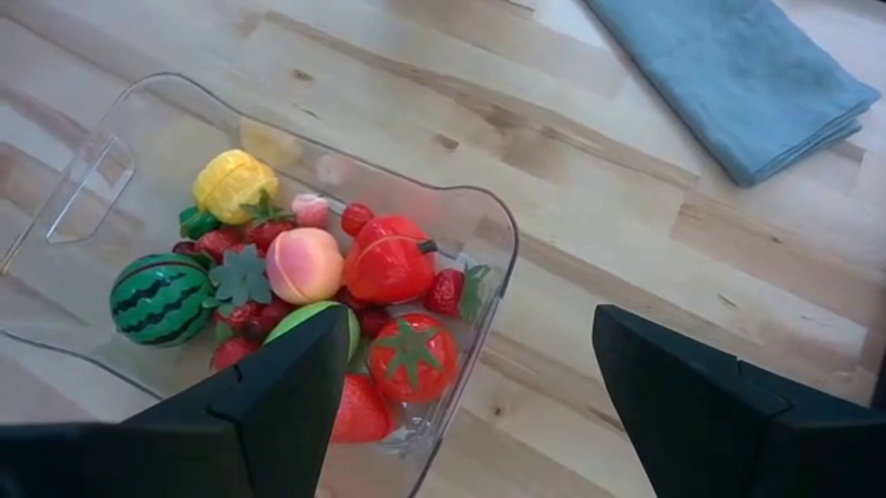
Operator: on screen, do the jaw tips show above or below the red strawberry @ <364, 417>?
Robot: The jaw tips appear above the red strawberry @ <364, 417> in the image.
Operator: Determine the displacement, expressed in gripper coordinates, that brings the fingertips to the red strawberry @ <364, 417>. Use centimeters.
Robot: Move 5.6 centimeters to the left, 13.2 centimeters down and 12.0 centimeters forward.
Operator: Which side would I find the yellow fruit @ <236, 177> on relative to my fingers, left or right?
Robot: Left!
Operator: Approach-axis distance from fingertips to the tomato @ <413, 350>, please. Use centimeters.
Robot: Approximately 13.4 centimeters.
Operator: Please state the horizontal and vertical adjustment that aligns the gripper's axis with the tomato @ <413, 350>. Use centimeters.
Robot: The in-plane displacement from the gripper axis to the tomato @ <413, 350> amounts to 2.7 centimeters to the left and 9.6 centimeters down.
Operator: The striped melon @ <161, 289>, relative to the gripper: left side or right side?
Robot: For the striped melon @ <161, 289>, it's left.
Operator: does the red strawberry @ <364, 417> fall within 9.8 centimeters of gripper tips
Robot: no
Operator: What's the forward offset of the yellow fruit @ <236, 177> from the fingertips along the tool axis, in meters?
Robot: Still 0.219 meters.
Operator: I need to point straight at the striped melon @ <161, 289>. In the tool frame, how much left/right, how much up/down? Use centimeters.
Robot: The alignment correction needed for the striped melon @ <161, 289> in the end effector's frame is 18.6 centimeters to the left and 6.7 centimeters down.
